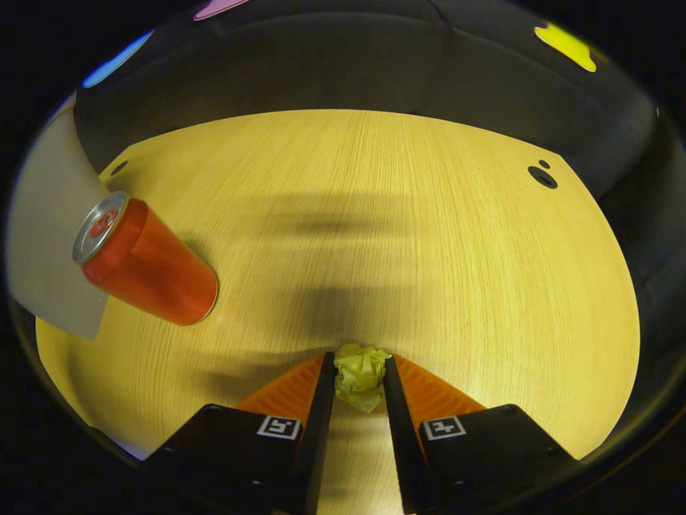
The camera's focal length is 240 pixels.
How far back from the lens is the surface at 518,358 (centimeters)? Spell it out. Fourteen centimetres
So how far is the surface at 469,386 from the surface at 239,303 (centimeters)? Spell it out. Nineteen centimetres
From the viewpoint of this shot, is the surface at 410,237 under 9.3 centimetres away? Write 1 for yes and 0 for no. 0
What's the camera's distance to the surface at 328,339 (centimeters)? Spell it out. Sixteen centimetres
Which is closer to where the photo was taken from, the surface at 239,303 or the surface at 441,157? The surface at 239,303
